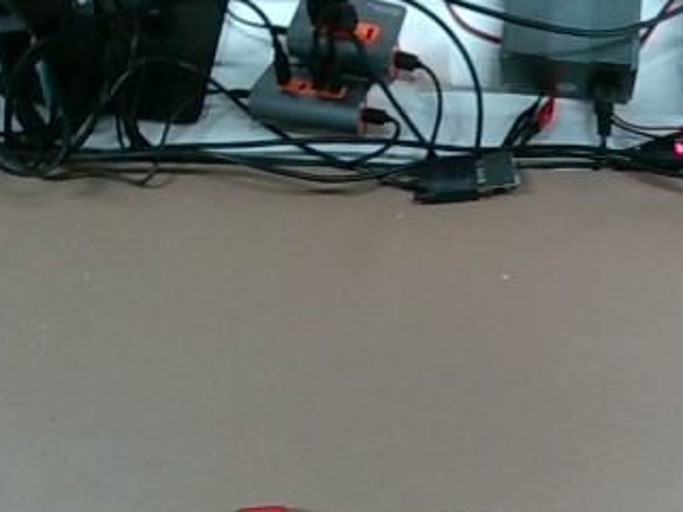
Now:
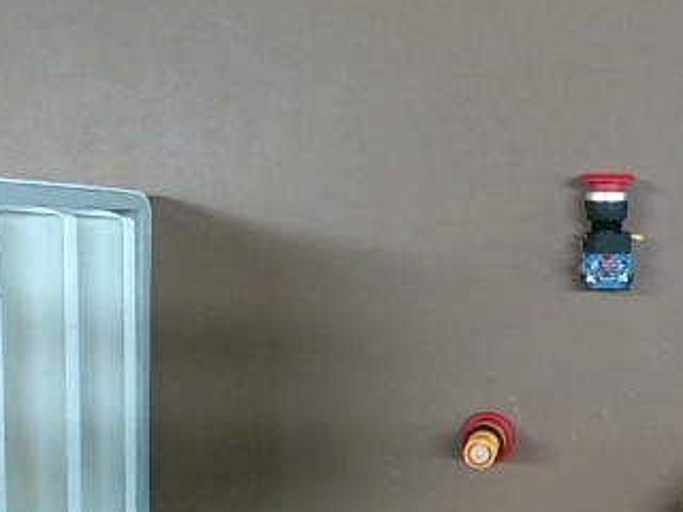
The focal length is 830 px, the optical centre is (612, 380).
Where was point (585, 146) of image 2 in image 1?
[249, 485]
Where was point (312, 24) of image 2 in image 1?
[10, 406]
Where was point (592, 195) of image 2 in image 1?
out of view
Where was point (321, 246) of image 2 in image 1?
out of view
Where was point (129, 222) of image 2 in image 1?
out of view
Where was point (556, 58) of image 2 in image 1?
[223, 416]
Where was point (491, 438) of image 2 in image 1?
out of view
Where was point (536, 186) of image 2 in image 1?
out of view
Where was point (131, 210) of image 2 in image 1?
out of view
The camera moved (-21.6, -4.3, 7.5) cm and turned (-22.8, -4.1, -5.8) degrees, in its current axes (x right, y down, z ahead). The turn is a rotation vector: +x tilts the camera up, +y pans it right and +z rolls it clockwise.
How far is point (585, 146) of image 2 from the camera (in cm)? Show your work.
In image 1: (249, 485)
Lens distortion: small
Corrected for the turn = (249, 485) rotated by (22.8, 4.1, 5.8) degrees = (314, 115)
Shift in x = 314 - 585 = -271 px
Pixels from centre = 314 - 612 = -298 px
Depth = (focal length × move right - pixels from centre × move ahead) / shift = (830 × (-21.6) - (-298) × 7.5) / (-271) = (-17928 - (-2235)) / (-271) = -15693 / (-271) = 57.9 cm
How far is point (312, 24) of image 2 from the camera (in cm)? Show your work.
In image 1: (10, 406)
Lens distortion: too large to triangulate
Depth by eye ≈ 55.6 cm
